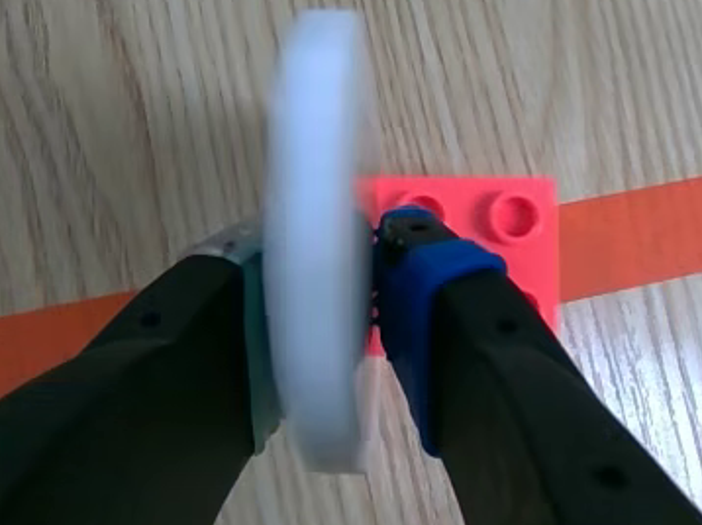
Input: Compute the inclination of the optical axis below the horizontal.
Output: 83°
